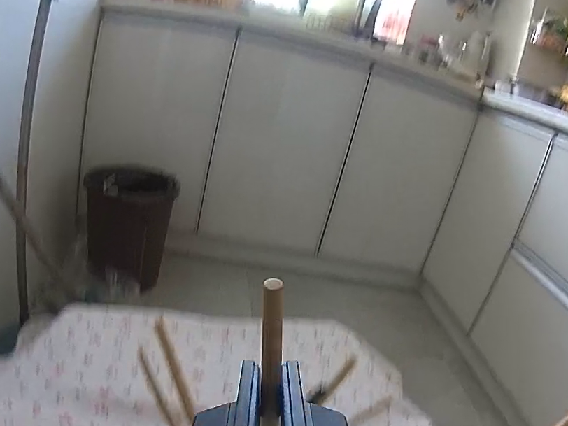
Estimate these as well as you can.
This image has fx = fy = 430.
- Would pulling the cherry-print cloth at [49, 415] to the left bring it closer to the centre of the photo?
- no
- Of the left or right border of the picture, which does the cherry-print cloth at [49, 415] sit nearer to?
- left
